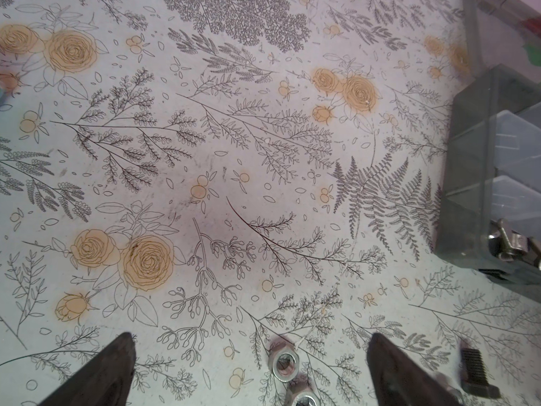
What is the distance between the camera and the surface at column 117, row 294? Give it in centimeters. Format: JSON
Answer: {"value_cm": 16.8}
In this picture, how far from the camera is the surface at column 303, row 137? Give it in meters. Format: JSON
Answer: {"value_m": 0.243}
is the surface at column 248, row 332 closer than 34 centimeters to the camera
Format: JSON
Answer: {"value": true}
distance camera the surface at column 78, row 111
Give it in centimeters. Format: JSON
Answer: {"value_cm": 18.9}
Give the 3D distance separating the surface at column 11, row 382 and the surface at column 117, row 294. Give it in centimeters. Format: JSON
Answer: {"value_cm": 7.7}
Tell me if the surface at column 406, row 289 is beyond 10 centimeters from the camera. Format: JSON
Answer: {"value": true}
